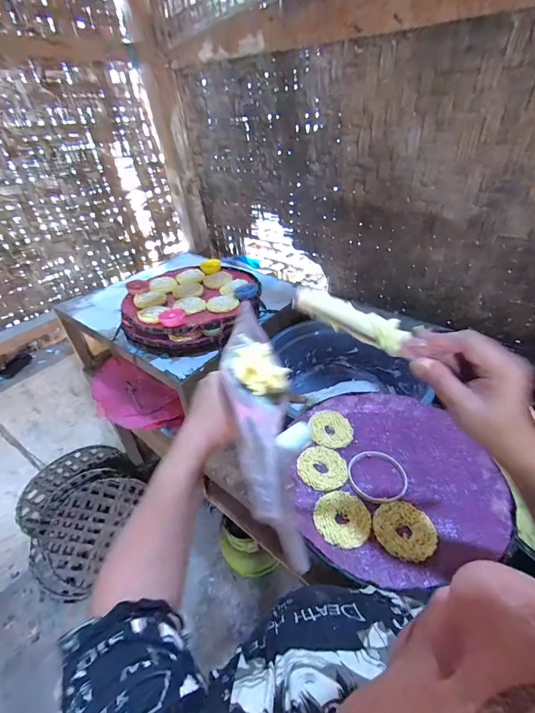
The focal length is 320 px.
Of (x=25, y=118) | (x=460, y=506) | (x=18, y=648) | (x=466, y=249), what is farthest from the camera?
(x=18, y=648)

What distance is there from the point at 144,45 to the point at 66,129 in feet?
1.219

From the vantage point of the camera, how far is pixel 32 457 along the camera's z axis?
3.882 feet

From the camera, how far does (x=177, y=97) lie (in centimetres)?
116.4

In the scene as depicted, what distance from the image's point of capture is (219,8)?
34.30 inches

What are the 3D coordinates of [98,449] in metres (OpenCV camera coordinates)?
(-0.726, 0.399, 1.390)

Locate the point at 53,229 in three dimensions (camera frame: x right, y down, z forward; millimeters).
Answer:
(-761, -453, 1150)

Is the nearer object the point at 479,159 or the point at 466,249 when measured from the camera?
the point at 479,159

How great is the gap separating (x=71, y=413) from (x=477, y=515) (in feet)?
4.356

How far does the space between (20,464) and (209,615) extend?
2.856 feet

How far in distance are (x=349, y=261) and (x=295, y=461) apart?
80.7 centimetres

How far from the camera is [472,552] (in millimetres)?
414

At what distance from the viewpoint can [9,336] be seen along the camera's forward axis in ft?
3.676

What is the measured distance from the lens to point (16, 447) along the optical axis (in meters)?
1.128

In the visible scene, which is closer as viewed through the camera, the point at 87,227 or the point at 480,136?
the point at 480,136

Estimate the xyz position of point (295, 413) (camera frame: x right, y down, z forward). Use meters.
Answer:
(0.058, 0.120, 0.675)

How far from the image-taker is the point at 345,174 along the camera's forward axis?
96.5 cm

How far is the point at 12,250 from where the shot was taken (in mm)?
1080

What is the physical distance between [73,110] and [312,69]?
0.792 meters

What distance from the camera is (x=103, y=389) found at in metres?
1.040

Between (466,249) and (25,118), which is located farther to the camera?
(25,118)

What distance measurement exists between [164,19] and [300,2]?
0.513 meters

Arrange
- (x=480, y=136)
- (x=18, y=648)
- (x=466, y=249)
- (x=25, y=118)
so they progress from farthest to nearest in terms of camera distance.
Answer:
(x=18, y=648), (x=25, y=118), (x=466, y=249), (x=480, y=136)
